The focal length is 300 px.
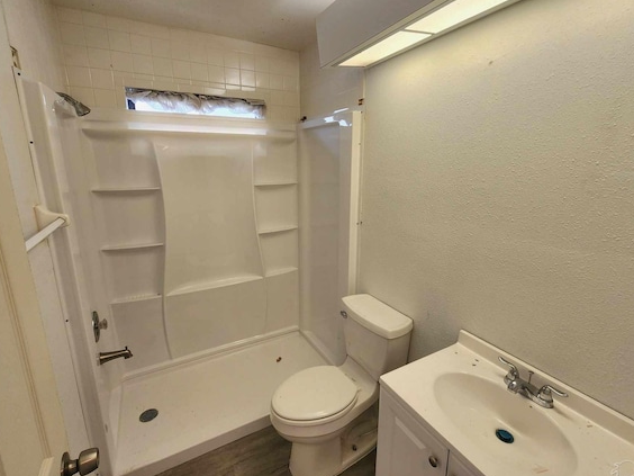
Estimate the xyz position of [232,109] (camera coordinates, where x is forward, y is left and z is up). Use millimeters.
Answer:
(2139, 620, 941)

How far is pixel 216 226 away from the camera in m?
2.20

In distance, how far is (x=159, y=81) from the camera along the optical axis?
1834 millimetres

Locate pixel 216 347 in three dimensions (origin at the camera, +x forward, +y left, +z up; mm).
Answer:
(2348, 789, -852)

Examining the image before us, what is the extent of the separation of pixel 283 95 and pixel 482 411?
2231mm

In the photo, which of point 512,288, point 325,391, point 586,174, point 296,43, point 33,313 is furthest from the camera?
point 296,43

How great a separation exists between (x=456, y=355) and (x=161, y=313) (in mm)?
1910

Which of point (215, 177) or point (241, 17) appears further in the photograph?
point (215, 177)

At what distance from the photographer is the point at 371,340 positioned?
149 centimetres

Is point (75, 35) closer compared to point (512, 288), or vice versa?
point (512, 288)

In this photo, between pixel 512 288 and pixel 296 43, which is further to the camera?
pixel 296 43

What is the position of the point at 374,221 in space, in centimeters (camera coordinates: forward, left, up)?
(163, -32, 10)

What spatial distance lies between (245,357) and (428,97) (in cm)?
216

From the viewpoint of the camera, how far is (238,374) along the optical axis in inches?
85.8

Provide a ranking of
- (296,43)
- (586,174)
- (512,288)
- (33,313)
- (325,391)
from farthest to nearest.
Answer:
(296,43) > (325,391) > (512,288) > (586,174) > (33,313)

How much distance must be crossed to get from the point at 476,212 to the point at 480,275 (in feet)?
0.80

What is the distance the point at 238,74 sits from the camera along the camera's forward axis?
204 centimetres

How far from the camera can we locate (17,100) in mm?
888

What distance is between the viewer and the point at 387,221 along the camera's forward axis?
155 cm

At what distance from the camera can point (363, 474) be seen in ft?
5.08

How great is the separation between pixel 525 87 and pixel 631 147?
13.3 inches

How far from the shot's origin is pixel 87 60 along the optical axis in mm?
1647

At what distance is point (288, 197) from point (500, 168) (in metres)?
1.64
